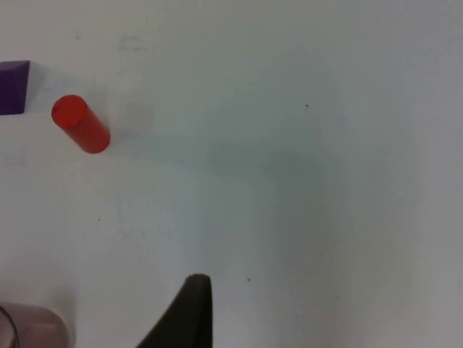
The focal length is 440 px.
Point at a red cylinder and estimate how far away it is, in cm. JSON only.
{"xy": [81, 124], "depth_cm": 35.7}
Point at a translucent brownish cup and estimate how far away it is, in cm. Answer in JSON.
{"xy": [35, 325], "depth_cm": 29.7}
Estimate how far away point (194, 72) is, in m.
0.432
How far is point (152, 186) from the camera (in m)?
0.396
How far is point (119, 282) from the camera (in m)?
0.370
